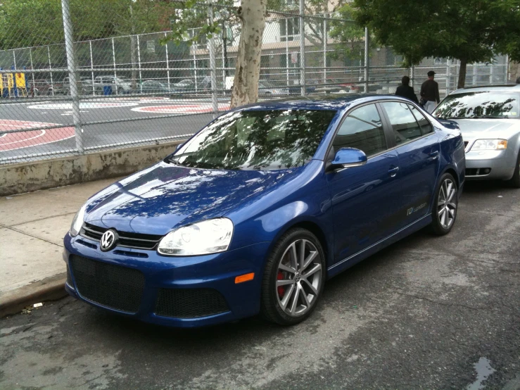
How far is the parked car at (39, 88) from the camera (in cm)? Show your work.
Edges: (29, 90), (53, 90)
Real size: about 34.5 cm
Apparent size = 53 - 29 = 24 px
Focal length: about 590 px
Distance from the camera = focal length * real size / apparent size = 590 * 34.5 / 24 = 848.1 cm
